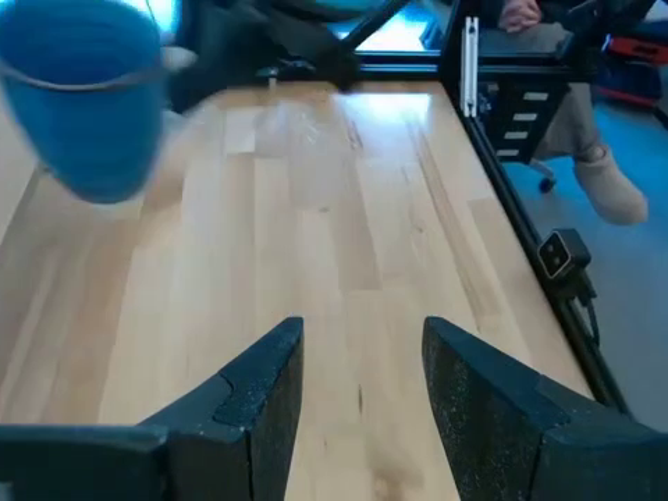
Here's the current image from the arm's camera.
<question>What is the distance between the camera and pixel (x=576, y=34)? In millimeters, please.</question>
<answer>775 millimeters</answer>
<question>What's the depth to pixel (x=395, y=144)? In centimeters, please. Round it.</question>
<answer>68 centimeters</answer>
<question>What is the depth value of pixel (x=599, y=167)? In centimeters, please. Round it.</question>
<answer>120 centimeters</answer>
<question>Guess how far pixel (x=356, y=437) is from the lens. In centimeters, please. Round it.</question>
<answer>40 centimeters</answer>
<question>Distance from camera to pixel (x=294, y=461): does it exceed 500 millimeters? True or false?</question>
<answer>false</answer>
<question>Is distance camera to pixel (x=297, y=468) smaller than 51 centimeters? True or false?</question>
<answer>true</answer>
